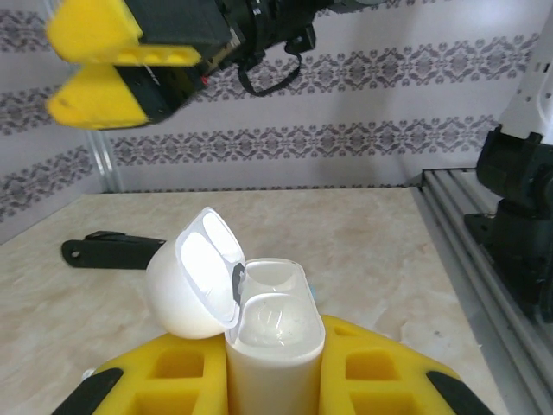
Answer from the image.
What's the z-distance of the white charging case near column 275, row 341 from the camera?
Depth: 6.9 cm.

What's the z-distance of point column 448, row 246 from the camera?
Depth: 46.7 cm.

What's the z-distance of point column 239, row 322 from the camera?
Depth: 7.3 cm.

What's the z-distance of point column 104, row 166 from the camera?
Depth: 81.7 cm.

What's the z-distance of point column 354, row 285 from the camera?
Depth: 39.4 cm.

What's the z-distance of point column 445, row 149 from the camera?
Depth: 66.8 cm.

